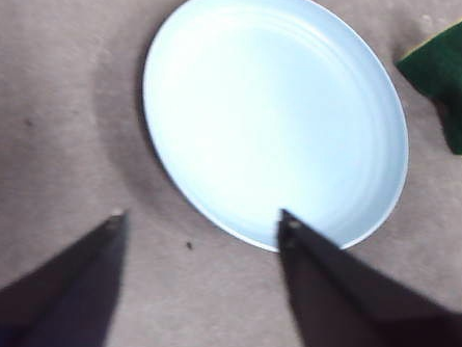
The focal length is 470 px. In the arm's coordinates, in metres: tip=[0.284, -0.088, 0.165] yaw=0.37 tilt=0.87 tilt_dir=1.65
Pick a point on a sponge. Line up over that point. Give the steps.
Sponge: pixel (457, 68)
Spot straight below the gripper: (115, 297)
Offset right in the image ≈ 0.256 m
Offset up in the image ≈ 0.182 m
Image right, in the arm's axes = (cos(yaw), sin(yaw)) = (cos(0.37), sin(0.37)) = (0.932, 0.362)
Image up, in the arm's axes = (-sin(yaw), cos(yaw)) = (-0.362, 0.932)
Move = offset right × image right + offset up × image up = 0.256 × (0.932, 0.362) + 0.182 × (-0.362, 0.932) = (0.173, 0.262) m
New position = tip + move = (0.284, -0.088) + (0.173, 0.262) = (0.457, 0.174) m
Length of the move = √(0.173² + 0.262²) = 0.314 m
Lined up before the move (within 0.02 m)? 0.314 ≥ 0.02, so no
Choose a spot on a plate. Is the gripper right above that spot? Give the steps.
Plate: pixel (274, 111)
Spot straight below the gripper: (115, 297)
Offset right in the image ≈ 0.105 m
Offset up in the image ≈ 0.133 m
Image right, in the arm's axes = (cos(yaw), sin(yaw)) = (cos(0.37), sin(0.37)) = (0.932, 0.362)
Image up, in the arm's axes = (-sin(yaw), cos(yaw)) = (-0.362, 0.932)
Move = offset right × image right + offset up × image up = 0.105 × (0.932, 0.362) + 0.133 × (-0.362, 0.932) = (0.050, 0.162) m
New position = tip + move = (0.284, -0.088) + (0.050, 0.162) = (0.334, 0.074) m
Length of the move = √(0.050² + 0.162²) = 0.170 m
Lined up (within 0.02 m)? 0.170 ≥ 0.02, so no
